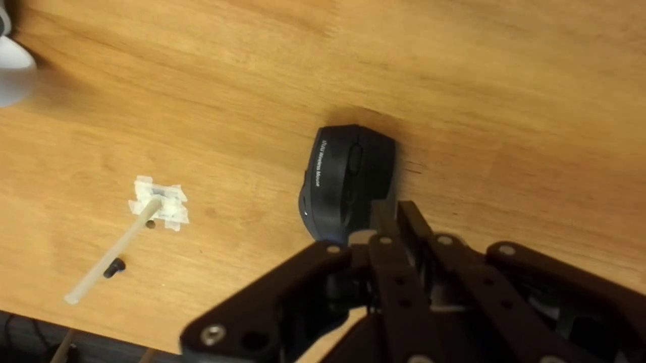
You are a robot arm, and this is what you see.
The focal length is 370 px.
Question: how far away is the mouse at (x=343, y=181) from the upright stick at (x=114, y=249)
Answer: about 6.4 inches

Question: how far away is the spot at (x=141, y=31) from the spot at (x=220, y=33)
Answer: about 2.1 inches

Question: how far away is the spot at (x=189, y=19) from the spot at (x=625, y=162)
Answer: about 11.8 inches

Question: how far away is the spot at (x=432, y=319) from the spot at (x=182, y=150)
Answer: about 9.4 inches

Question: Do you think the spot at (x=220, y=33) or the spot at (x=182, y=150) is closer to the camera?
Answer: the spot at (x=220, y=33)

